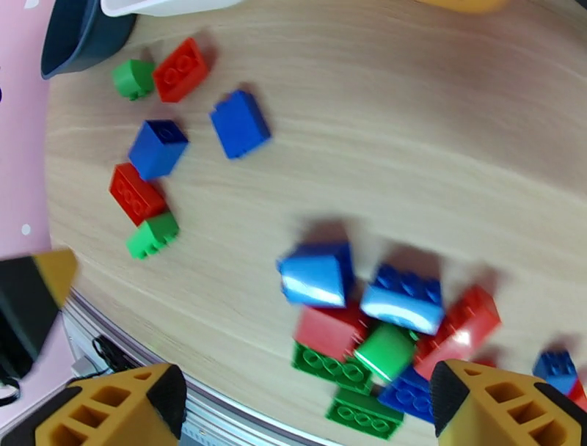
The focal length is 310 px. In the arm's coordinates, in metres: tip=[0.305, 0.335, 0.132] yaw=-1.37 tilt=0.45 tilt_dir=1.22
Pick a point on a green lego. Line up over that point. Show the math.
Green lego: at (158, 231)
Going straight down, the gripper lands at: (373, 272)
Offset right in the image ≈ -0.178 m
Offset up in the image ≈ 0.011 m
Image right, in the arm's axes = (cos(yaw), sin(yaw)) = (cos(-1.37), sin(-1.37)) = (0.199, -0.980)
Image up, in the arm's axes = (-sin(yaw), cos(yaw)) = (0.980, 0.199)
Move = offset right × image right + offset up × image up = -0.178 × (0.199, -0.980) + 0.011 × (0.980, 0.199) = (-0.025, 0.177) m
New position = tip + move = (0.305, 0.335) + (-0.025, 0.177) = (0.280, 0.512) m
Length of the move = √((-0.025)² + 0.177²) = 0.179 m
Already lined up (within 0.02 m)? 0.179 ≥ 0.02, so no
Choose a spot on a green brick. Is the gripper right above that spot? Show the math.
Green brick: at (349, 373)
Going straight down, the gripper lands at: (373, 272)
Offset right in the image ≈ -0.011 m
Offset up in the image ≈ -0.084 m
Image right, in the arm's axes = (cos(yaw), sin(yaw)) = (cos(-1.37), sin(-1.37)) = (0.199, -0.980)
Image up, in the arm's axes = (-sin(yaw), cos(yaw)) = (0.980, 0.199)
Move = offset right × image right + offset up × image up = -0.011 × (0.199, -0.980) + (-0.084) × (0.980, 0.199) = (-0.085, -0.006) m
New position = tip + move = (0.305, 0.335) + (-0.085, -0.006) = (0.220, 0.329) m
Length of the move = √((-0.085)² + (-0.006)²) = 0.085 m
Lined up (within 0.02 m)? 0.085 ≥ 0.02, so no
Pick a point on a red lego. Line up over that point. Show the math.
Red lego: at (182, 72)
Going straight down, the gripper lands at: (373, 272)
Offset right in the image ≈ -0.144 m
Offset up in the image ≈ 0.140 m
Image right, in the arm's axes = (cos(yaw), sin(yaw)) = (cos(-1.37), sin(-1.37)) = (0.199, -0.980)
Image up, in the arm's axes = (-sin(yaw), cos(yaw)) = (0.980, 0.199)
Move = offset right × image right + offset up × image up = -0.144 × (0.199, -0.980) + 0.140 × (0.980, 0.199) = (0.109, 0.169) m
New position = tip + move = (0.305, 0.335) + (0.109, 0.169) = (0.414, 0.504) m
Length of the move = √(0.109² + 0.169²) = 0.201 m
Already lined up (within 0.02 m)? 0.201 ≥ 0.02, so no
